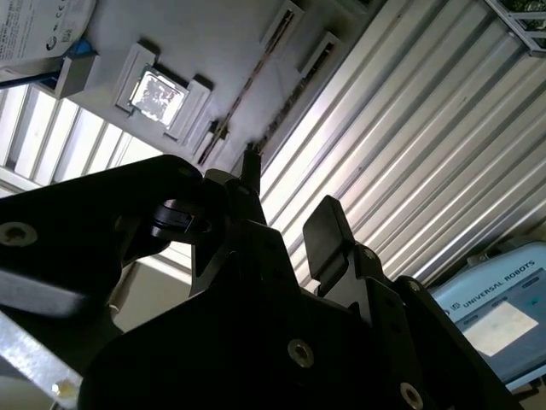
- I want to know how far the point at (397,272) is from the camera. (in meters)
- About 0.381 meters
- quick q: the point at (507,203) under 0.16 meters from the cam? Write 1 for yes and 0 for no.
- 0
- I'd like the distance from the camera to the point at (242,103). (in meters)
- About 0.279 meters
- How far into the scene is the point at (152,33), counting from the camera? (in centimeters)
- About 25.1 centimeters
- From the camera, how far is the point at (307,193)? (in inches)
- About 13.0 inches
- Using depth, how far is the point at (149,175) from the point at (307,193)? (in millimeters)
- About 241 millimeters
